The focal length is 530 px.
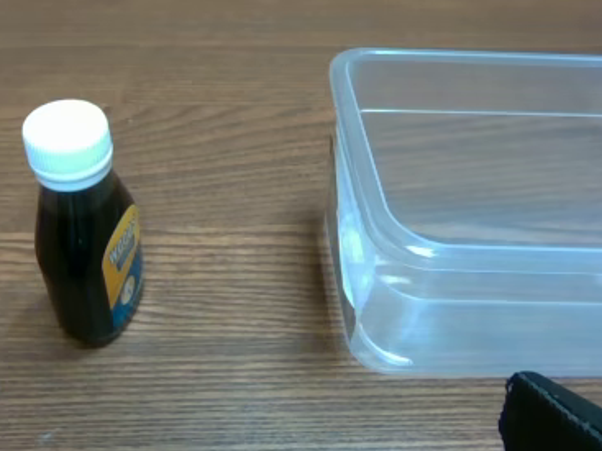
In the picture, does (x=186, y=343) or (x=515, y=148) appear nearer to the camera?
(x=186, y=343)

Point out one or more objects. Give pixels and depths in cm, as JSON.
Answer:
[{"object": "white cap", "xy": [68, 143], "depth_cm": 17.1}]

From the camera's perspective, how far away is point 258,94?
40.1 cm

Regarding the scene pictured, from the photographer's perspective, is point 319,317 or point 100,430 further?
point 319,317

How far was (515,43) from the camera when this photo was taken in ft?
1.651

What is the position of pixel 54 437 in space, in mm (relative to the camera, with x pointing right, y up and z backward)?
(-102, -87, -213)

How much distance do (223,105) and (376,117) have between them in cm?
15.8

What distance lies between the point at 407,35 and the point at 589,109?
0.804 feet

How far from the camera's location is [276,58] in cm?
44.1

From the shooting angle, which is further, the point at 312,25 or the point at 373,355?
the point at 312,25

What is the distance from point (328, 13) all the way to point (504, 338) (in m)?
0.377

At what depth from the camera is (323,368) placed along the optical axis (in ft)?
0.828

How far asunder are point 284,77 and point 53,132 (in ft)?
0.889

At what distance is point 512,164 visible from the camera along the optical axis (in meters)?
0.305

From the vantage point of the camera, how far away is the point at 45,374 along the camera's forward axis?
0.230 meters

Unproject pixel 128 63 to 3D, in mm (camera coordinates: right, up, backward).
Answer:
(-139, 131, -411)

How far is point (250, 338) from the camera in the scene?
0.257m

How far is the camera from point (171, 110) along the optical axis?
37.4 centimetres
